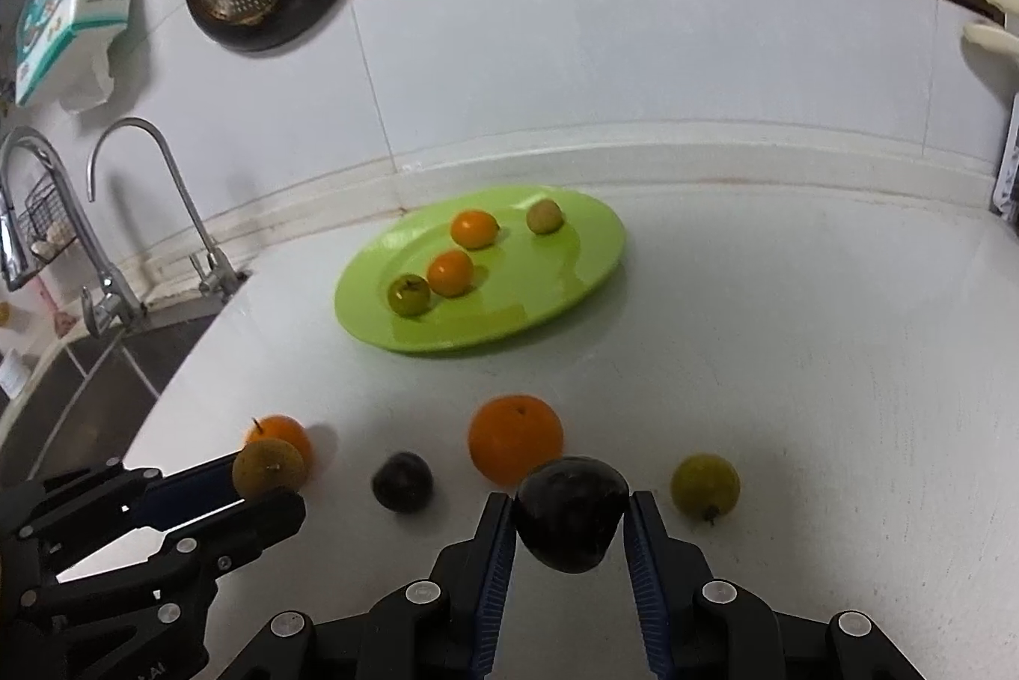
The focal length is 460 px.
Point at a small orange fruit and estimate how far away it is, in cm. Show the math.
Pixel: (515, 435)
Edge pixels: (472, 462), (552, 410)
Span in pixels = √((552 - 472)² + (462 - 410)²) = 95 px
True span ≈ 4.0 cm
Distance = focal length × true span / span in pixels = 460 × 4.0 / 95 = 19.4 cm
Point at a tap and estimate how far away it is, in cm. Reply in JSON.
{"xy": [219, 276], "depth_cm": 40.2}
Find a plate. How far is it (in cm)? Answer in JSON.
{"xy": [531, 276], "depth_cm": 31.2}
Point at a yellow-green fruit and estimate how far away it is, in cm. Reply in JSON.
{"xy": [705, 486], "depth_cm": 16.8}
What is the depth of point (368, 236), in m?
0.422
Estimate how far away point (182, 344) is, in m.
0.366
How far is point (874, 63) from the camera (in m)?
0.298
